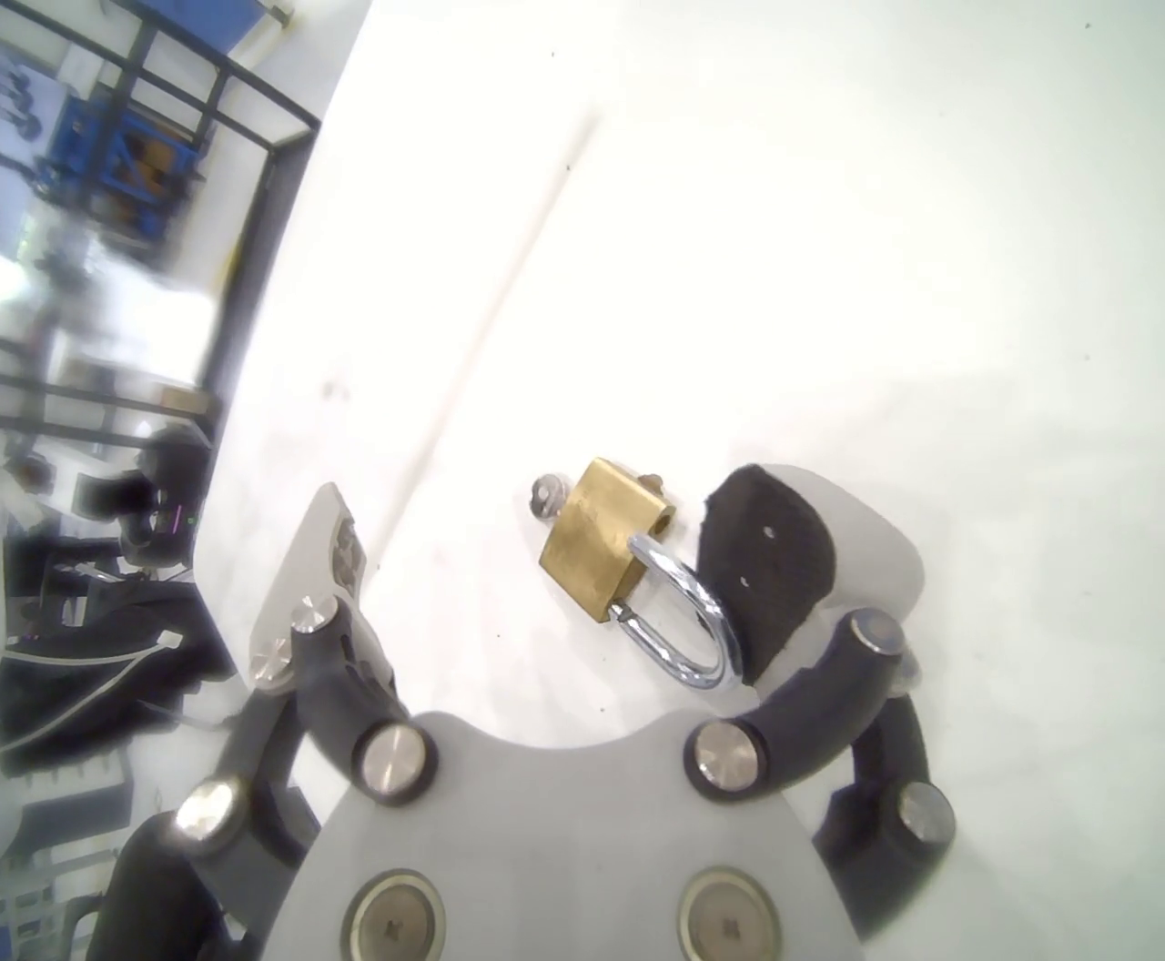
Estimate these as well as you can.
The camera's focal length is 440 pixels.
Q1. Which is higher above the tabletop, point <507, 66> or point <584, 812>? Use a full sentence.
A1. Of point <507, 66> and point <584, 812>, point <584, 812> is higher.

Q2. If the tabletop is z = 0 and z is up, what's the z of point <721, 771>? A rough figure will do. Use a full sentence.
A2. Relative to the tabletop, the height of point <721, 771> is 3 inches.

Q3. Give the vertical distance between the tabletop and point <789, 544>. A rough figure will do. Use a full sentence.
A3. Relative to the tabletop, the height of point <789, 544> is 2 inches.

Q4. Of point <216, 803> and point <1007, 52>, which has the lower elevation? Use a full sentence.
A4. The one that's lower is point <1007, 52>.

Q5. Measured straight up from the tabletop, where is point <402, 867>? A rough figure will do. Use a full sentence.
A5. Point <402, 867> is 4 inches above the tabletop.

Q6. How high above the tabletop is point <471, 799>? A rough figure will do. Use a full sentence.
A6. Measured up from the tabletop, point <471, 799> is at 4 inches.

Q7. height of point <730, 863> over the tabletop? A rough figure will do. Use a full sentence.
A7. Relative to the tabletop, the height of point <730, 863> is 3 inches.

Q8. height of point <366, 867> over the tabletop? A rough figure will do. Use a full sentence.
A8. Point <366, 867> is 4 inches above the tabletop.

